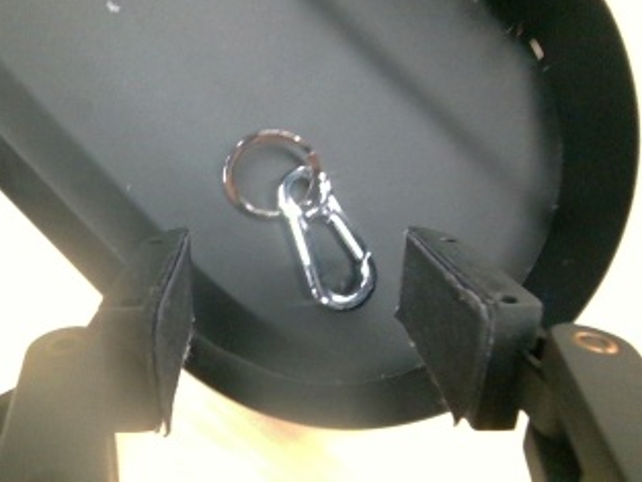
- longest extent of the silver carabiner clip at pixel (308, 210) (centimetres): 5.1
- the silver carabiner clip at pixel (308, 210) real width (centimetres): 1.9
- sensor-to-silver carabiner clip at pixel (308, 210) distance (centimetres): 14.9
